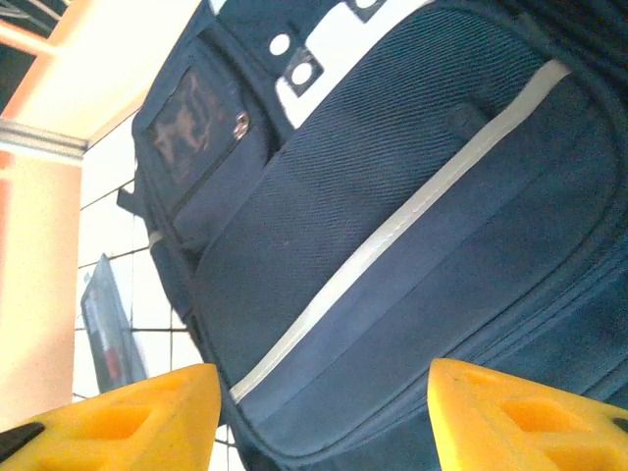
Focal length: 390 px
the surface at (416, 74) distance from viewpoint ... 18.4 cm.
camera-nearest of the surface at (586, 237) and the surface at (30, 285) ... The surface at (586, 237).
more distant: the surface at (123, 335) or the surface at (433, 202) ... The surface at (123, 335).
